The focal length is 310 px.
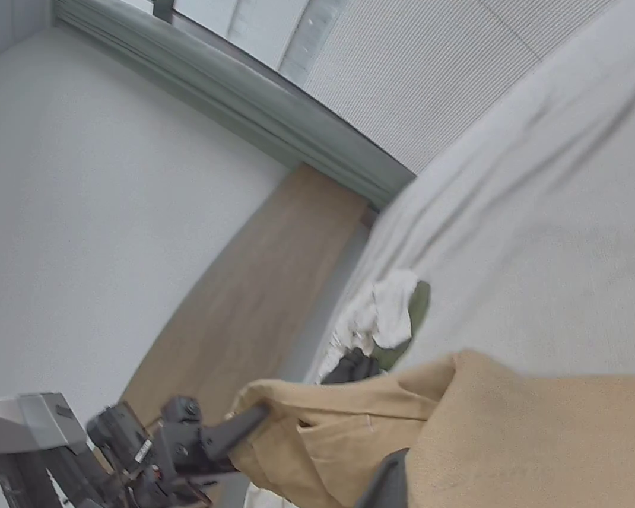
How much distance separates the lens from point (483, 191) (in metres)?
0.546

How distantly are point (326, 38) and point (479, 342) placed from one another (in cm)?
136.2

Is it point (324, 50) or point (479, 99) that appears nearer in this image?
point (479, 99)

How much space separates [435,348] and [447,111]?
3.570 feet

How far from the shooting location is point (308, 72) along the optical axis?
4.448 feet

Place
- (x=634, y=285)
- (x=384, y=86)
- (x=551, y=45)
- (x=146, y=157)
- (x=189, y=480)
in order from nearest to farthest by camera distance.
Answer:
(x=634, y=285) → (x=189, y=480) → (x=551, y=45) → (x=384, y=86) → (x=146, y=157)

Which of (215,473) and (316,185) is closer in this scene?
(215,473)

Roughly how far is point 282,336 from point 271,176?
0.817 m

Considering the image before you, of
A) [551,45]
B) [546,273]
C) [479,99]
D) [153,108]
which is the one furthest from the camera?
[153,108]

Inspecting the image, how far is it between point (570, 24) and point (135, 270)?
5.677ft

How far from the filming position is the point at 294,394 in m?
0.186

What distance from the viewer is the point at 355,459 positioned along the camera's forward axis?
140 millimetres

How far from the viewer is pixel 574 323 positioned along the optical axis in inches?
8.00

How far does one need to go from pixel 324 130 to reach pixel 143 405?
1225 millimetres

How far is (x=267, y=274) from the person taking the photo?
1188 mm

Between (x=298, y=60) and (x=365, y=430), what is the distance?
5.085 feet

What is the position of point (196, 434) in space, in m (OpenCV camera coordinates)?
(-0.122, 0.160, 0.262)

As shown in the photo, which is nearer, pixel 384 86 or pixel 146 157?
pixel 384 86

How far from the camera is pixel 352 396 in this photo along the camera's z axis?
15.9cm

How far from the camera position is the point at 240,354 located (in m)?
1.006

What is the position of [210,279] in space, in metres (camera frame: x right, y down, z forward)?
(-0.381, 0.084, 1.116)

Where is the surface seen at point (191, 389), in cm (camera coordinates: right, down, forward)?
(-40.8, 39.7, 91.0)

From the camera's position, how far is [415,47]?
104.9cm
